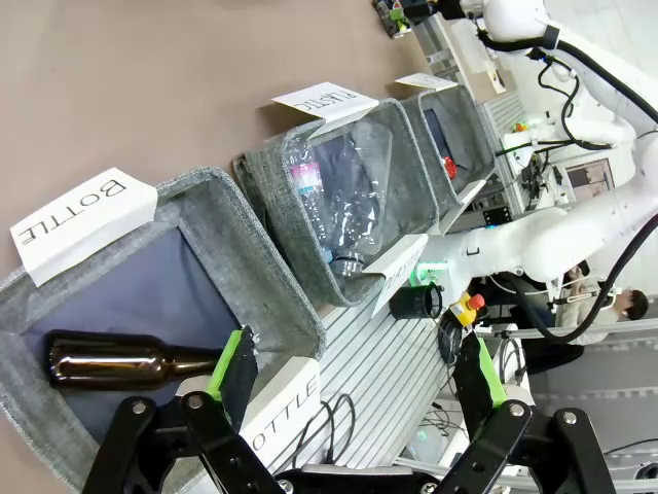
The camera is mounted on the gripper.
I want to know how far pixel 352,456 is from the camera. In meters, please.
about 0.712 m
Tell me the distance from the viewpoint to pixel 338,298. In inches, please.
about 17.3 in
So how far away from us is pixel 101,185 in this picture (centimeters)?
about 30.6 cm
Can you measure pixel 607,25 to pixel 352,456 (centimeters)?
about 336.1 cm
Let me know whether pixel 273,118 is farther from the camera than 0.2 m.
yes
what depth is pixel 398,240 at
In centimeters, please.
about 59.5 cm
